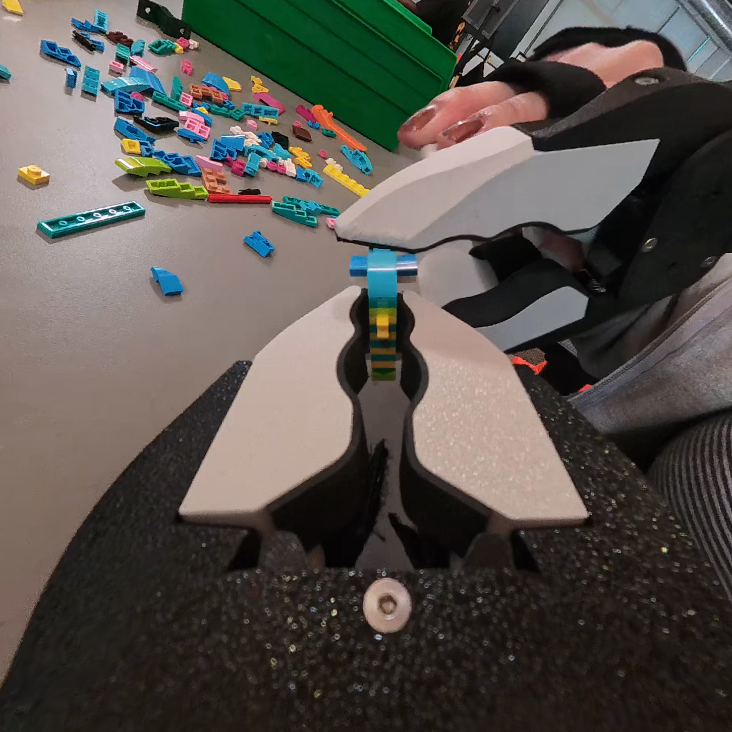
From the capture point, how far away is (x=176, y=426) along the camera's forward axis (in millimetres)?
81

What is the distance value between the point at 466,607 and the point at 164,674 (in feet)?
0.112

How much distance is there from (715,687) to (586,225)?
0.112 metres

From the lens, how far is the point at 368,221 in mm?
107

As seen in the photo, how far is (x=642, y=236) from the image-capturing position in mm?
129

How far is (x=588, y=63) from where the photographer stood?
137mm

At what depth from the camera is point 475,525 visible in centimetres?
6.9

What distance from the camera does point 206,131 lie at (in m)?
0.284

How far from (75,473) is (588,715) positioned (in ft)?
0.461

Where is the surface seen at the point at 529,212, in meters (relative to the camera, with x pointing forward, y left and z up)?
(0.111, -0.048, 0.045)

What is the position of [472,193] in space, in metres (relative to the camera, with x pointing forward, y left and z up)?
(0.101, -0.029, 0.046)

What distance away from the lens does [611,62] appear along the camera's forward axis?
132mm

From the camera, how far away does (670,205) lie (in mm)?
120

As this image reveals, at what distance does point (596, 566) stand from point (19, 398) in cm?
16.1

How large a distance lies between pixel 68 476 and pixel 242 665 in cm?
11.1

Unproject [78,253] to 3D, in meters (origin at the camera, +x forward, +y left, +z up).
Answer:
(0.177, 0.123, 0.050)

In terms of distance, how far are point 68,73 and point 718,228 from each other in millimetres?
348

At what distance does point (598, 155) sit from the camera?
10.2 centimetres
